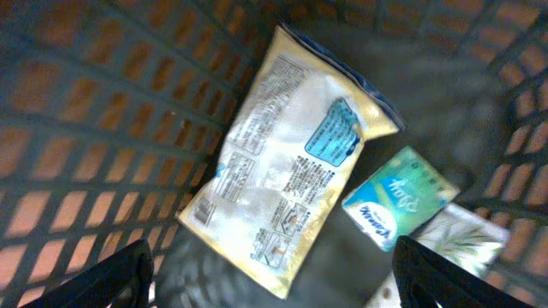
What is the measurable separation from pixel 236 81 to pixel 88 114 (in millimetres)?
143

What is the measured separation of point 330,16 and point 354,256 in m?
0.241

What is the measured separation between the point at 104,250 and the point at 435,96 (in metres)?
0.314

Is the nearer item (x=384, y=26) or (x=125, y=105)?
(x=125, y=105)

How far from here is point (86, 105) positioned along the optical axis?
163mm

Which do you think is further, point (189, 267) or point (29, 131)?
point (189, 267)

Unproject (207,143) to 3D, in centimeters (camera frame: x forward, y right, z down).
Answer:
(28.0, -6.8, -1.2)

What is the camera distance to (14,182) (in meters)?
0.148

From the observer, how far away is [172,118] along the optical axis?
22.6cm

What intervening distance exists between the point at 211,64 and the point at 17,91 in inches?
5.29

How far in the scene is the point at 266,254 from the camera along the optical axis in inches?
10.15

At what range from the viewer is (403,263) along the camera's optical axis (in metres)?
0.086

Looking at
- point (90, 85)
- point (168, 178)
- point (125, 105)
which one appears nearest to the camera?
point (90, 85)

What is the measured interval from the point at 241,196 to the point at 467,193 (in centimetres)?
19.2

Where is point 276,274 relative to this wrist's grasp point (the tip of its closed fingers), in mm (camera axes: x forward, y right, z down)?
(165, 2, 79)

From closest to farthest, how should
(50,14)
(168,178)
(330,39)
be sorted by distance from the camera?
(50,14) < (168,178) < (330,39)

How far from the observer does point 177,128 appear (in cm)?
23.6

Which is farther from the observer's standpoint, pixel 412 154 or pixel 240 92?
pixel 240 92

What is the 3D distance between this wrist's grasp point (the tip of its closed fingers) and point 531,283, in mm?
141

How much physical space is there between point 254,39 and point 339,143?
13.4cm

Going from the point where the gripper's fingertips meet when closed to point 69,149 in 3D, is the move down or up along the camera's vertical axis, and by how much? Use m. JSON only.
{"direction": "up", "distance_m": 0.037}

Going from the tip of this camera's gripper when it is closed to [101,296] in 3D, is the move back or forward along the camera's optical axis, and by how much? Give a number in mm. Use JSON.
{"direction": "back", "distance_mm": 25}

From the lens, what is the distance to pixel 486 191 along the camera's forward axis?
209mm

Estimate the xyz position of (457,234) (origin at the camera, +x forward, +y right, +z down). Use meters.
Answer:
(0.202, 0.134, 0.059)

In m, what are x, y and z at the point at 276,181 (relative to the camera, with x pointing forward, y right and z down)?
(0.249, 0.001, 0.024)

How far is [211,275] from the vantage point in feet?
0.981

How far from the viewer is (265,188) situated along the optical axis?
25.0 cm
